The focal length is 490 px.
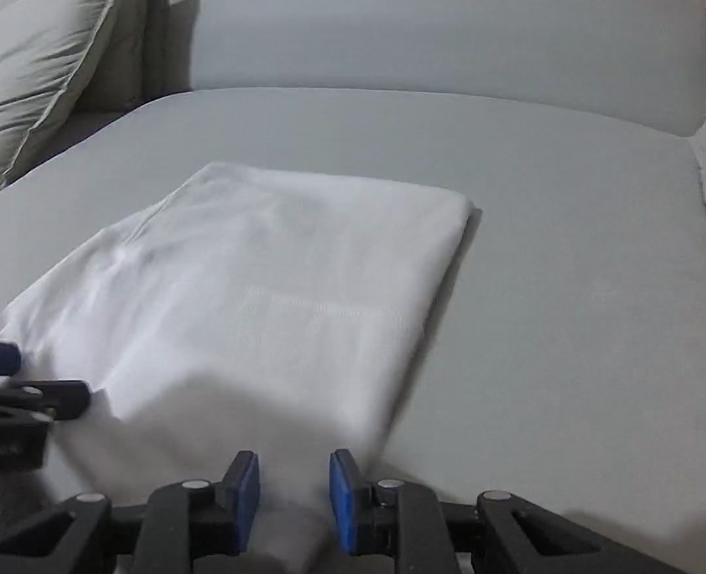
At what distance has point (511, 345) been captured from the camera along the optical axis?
0.229 meters

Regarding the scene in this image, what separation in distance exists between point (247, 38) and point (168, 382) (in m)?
0.684

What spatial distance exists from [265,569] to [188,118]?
0.568m

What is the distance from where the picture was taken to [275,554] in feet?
0.461

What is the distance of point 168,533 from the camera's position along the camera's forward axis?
68 millimetres

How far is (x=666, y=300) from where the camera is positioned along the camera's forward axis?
0.824ft

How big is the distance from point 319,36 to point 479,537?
2.347 feet

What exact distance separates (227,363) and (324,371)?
4.4 centimetres

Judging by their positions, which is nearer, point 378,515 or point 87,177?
point 378,515

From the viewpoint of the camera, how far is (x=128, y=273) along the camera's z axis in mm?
282

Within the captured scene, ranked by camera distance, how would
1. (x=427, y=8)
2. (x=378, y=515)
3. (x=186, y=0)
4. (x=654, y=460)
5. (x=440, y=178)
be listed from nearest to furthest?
(x=378, y=515) → (x=654, y=460) → (x=440, y=178) → (x=427, y=8) → (x=186, y=0)

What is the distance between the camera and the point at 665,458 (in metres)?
0.170

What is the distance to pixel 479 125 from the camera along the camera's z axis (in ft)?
1.536

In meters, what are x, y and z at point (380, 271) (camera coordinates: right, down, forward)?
(0.015, -0.009, 0.271)

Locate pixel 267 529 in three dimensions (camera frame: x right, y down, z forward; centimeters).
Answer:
(-2.8, 8.1, 14.7)

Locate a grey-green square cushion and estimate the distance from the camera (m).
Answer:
(21,75), 0.599 m

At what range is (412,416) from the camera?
0.200 metres

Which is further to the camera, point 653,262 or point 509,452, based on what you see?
point 653,262
